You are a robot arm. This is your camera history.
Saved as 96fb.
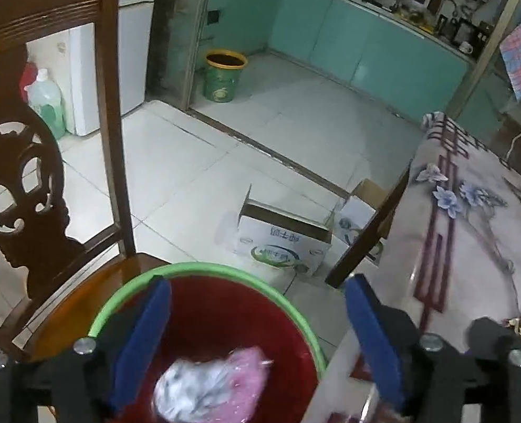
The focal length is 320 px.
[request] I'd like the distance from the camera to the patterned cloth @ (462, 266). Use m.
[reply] It's 0.35 meters away.
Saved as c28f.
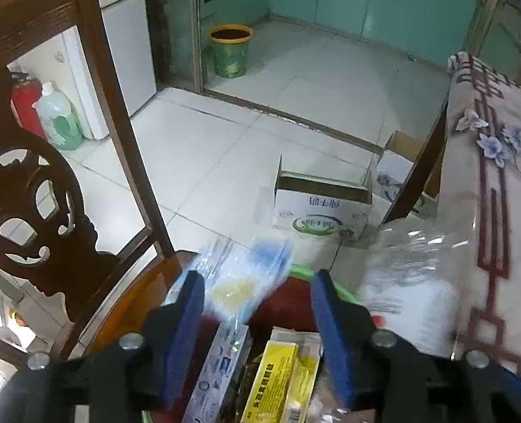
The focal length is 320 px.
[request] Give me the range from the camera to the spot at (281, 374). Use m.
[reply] Roughly 0.34 meters from the viewpoint.
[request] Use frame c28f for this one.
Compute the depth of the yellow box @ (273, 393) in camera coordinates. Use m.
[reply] Looks like 0.32 meters.
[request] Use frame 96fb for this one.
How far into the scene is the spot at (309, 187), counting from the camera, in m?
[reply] The depth is 1.55 meters.
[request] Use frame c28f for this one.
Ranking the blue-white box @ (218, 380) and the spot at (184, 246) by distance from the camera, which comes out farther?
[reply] The spot at (184, 246) is the farther one.
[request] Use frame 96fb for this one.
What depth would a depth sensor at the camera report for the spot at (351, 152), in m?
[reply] The camera is 1.87 meters from the spot at (351, 152).
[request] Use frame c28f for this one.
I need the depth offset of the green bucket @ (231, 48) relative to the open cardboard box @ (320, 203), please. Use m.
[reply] The green bucket @ (231, 48) sits 0.61 meters further back.
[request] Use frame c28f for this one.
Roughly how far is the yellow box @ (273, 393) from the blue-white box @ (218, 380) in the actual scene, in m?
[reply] Close to 0.06 meters.
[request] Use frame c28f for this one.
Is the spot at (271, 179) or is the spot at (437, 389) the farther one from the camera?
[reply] It's the spot at (271, 179).
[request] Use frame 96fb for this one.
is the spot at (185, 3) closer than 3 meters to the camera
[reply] yes
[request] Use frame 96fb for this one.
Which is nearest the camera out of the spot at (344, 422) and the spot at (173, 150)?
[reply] the spot at (344, 422)
